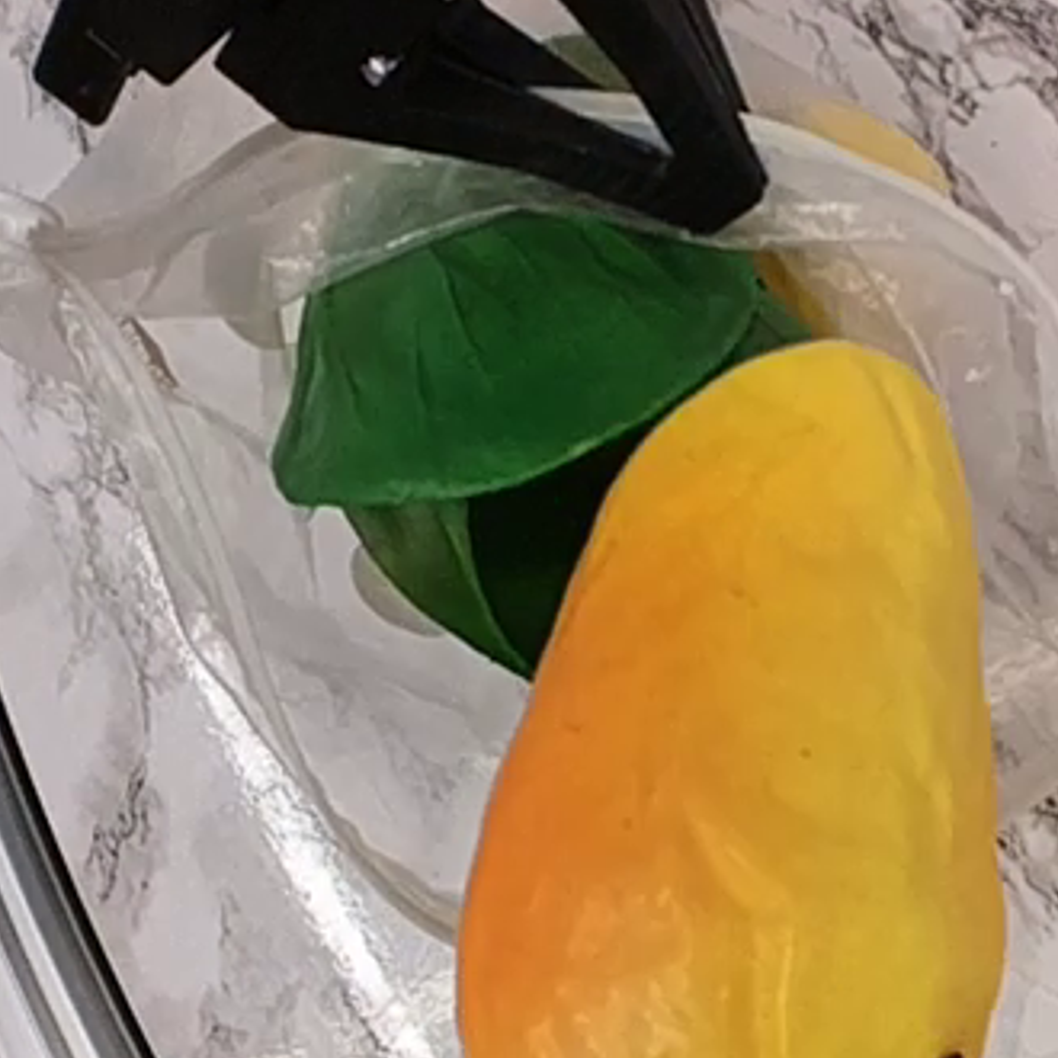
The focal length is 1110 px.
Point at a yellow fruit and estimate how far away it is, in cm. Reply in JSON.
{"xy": [732, 921], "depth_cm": 8.6}
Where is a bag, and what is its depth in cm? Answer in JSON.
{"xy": [149, 286], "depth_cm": 15.9}
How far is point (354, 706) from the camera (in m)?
0.30
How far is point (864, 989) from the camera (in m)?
0.09
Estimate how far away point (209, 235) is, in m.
0.17
